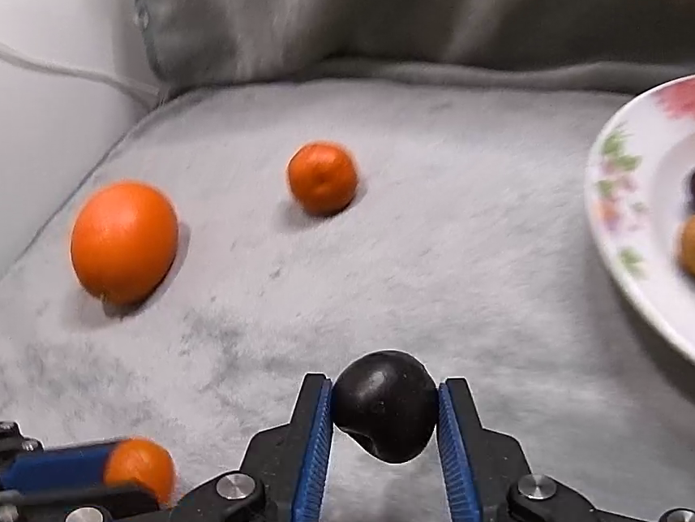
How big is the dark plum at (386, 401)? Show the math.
Actual size ≈ 2.7 cm
Opposite edges: (346, 367), (430, 438)
Apparent size = sqrt((430 - 346)^2 + (438 - 367)^2) = 110 px
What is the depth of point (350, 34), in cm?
33.9
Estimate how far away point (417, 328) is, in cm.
19.4
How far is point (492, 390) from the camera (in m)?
0.166
